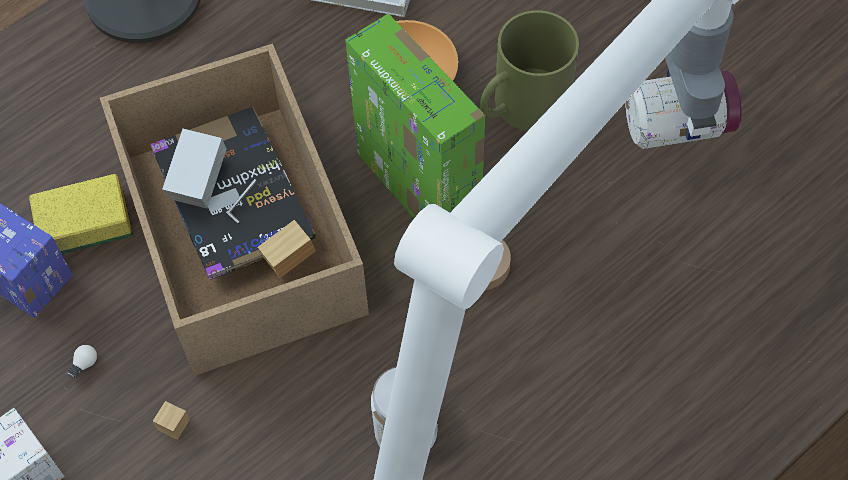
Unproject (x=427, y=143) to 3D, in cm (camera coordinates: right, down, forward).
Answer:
(0.4, -9.7, 139.1)

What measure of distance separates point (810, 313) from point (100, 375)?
2.541ft

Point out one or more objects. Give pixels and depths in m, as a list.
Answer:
- book (234, 177): 1.528 m
- mug (532, 53): 1.640 m

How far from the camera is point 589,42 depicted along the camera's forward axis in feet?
5.54

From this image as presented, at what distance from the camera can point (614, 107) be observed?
1077 millimetres

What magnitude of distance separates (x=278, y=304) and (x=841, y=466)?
1.34 m

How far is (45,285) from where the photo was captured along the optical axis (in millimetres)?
1505

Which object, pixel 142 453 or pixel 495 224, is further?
pixel 142 453

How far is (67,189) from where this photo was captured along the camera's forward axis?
5.109 feet

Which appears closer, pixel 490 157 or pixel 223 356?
pixel 223 356

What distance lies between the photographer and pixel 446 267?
93.7 cm

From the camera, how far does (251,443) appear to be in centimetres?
144.7

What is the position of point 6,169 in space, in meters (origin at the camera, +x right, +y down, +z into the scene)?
(-0.489, -0.083, 1.615)

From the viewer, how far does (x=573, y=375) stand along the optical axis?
4.849 ft

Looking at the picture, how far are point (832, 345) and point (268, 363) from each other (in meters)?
0.61

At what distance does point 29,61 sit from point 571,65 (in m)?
0.67

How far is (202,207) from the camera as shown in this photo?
4.953ft
